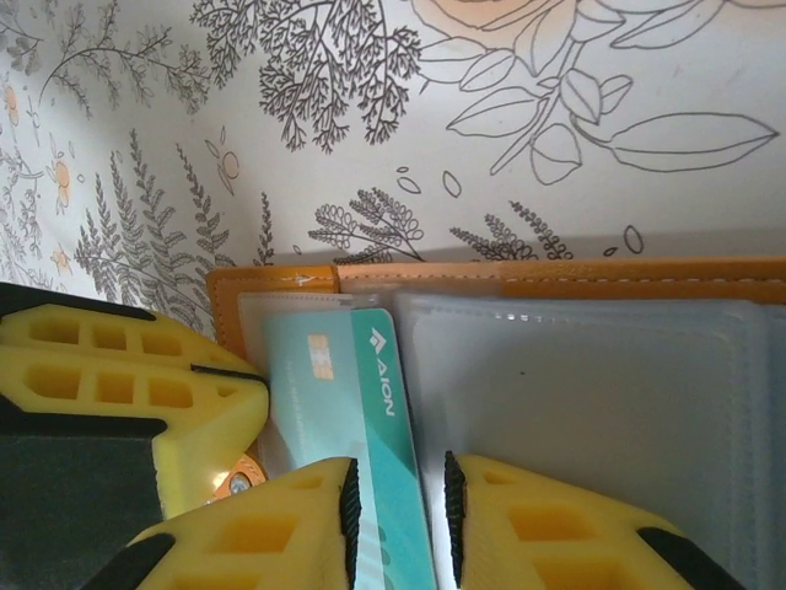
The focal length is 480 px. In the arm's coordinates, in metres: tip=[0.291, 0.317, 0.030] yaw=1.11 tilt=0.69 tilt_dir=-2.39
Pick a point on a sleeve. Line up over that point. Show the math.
Sleeve: pixel (590, 407)
Where the gripper would land: (435, 451)
Gap right in the image ≈ 0.032 m
Gap up in the image ≈ 0.019 m
Image right, in the arm's axes = (cos(yaw), sin(yaw)) = (cos(1.11), sin(1.11)) = (0.445, 0.896)
Image up, in the arm's axes = (-sin(yaw), cos(yaw)) = (-0.896, 0.445)
Move = gap right × image right + gap up × image up = 0.032 × (0.445, 0.896) + 0.019 × (-0.896, 0.445) = (-0.003, 0.037) m
Target = tip + move = (0.291, 0.317) + (-0.003, 0.037) = (0.288, 0.354) m
Length of the move = √((-0.003)² + 0.037²) = 0.037 m
Lined up already (within 0.02 m)? 0.037 ≥ 0.02, so no
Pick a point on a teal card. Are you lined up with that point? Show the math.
Teal card: pixel (308, 393)
Where the gripper would land: (435, 451)
Gap right in the image ≈ -0.037 m
Gap up in the image ≈ 0.004 m
Image right, in the arm's axes = (cos(yaw), sin(yaw)) = (cos(1.11), sin(1.11)) = (0.445, 0.896)
Image up, in the arm's axes = (-sin(yaw), cos(yaw)) = (-0.896, 0.445)
Move = gap right × image right + gap up × image up = -0.037 × (0.445, 0.896) + 0.004 × (-0.896, 0.445) = (-0.020, -0.031) m
Target = tip + move = (0.291, 0.317) + (-0.020, -0.031) = (0.271, 0.286) m
Length of the move = √((-0.020)² + (-0.031)²) = 0.037 m
Lined up (within 0.02 m)? 0.037 ≥ 0.02, so no
